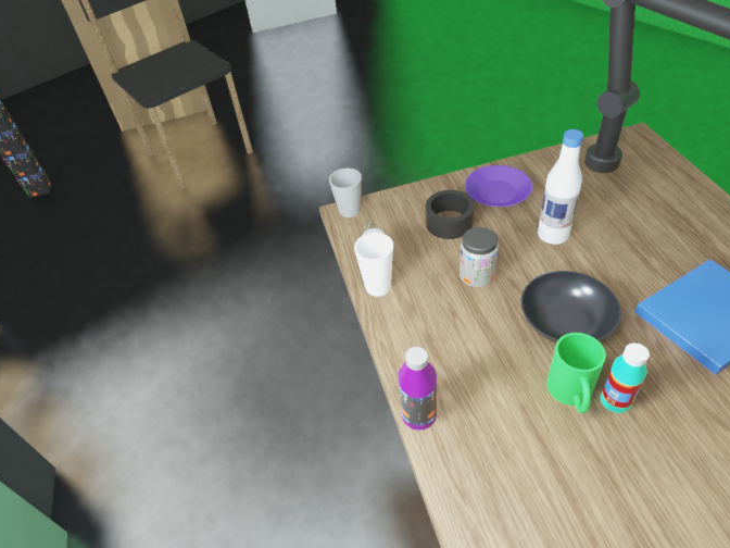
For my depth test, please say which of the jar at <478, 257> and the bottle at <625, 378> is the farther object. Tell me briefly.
The more distant is the jar.
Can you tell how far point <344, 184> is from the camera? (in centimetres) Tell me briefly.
Somewhere near 125.1 cm.
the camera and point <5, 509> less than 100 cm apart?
No
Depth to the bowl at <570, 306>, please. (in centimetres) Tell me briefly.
The depth is 103.5 cm.
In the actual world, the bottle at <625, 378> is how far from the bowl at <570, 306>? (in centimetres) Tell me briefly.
The distance is about 22.3 cm.
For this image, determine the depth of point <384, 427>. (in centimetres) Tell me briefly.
Looks like 180.3 cm.
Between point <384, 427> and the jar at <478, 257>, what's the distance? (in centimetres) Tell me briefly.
~93.8 cm
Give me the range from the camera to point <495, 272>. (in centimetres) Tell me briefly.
111.0 cm.
